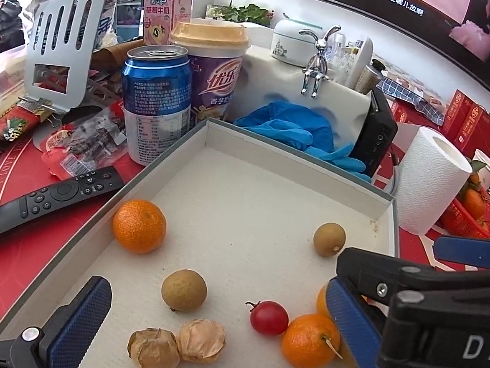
Operator: how far away is the remote at (49,204) from the camera in this shot
Use a full sentence.
Robot: From the viewpoint of this photo, the remote at (49,204) is 179 mm away.
Operator: What gripper opening do I need for the mandarin at (139,225)? Use a full sentence.
Robot: The mandarin at (139,225) measures 38 mm across.
Operator: In this image, which is closer: the shallow white box tray at (266,192) or the blue can at (158,104)? Use a full sentence.
Robot: Between the blue can at (158,104) and the shallow white box tray at (266,192), the nearer to the camera turns out to be the blue can.
Operator: Out of the purple milk-tea cup at (214,66) and the mandarin at (139,225), which is closer in? Use a full sentence.
Robot: In the comparison between the purple milk-tea cup at (214,66) and the mandarin at (139,225), the closer to the camera is the mandarin.
